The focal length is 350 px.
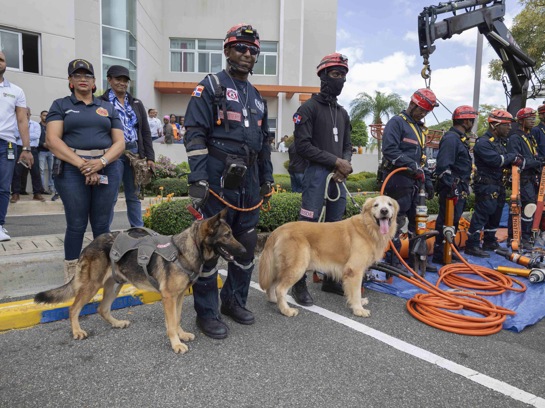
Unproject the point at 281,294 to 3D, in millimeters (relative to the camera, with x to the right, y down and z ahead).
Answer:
(88, 938, 3659)

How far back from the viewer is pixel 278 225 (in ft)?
20.1

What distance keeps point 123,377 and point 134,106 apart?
3.70 metres

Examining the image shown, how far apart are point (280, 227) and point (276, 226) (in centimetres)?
222

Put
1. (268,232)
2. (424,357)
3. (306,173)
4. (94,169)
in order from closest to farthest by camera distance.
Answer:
(424,357), (94,169), (306,173), (268,232)

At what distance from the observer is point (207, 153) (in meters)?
2.96

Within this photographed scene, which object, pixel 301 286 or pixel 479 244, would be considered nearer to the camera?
pixel 301 286

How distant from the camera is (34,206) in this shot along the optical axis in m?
7.64

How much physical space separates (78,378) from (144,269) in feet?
2.81

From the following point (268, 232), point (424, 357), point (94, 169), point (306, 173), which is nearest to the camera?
point (424, 357)

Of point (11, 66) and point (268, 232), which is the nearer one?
point (268, 232)

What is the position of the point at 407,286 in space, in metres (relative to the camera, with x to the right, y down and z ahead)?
(1.72, 1.06, 4.58)

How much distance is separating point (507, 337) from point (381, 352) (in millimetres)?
1330

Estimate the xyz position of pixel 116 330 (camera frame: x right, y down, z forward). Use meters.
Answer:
(-1.40, 1.13, 3.13)

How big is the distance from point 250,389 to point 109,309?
5.35 feet

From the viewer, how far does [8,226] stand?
20.1ft

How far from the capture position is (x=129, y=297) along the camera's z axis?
12.1ft

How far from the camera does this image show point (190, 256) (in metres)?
2.84

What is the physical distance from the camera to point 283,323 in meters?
3.43

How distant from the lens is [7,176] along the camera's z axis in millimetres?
4533

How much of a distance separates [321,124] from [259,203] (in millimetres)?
1484

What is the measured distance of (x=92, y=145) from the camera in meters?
3.56

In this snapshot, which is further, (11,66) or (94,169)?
(11,66)
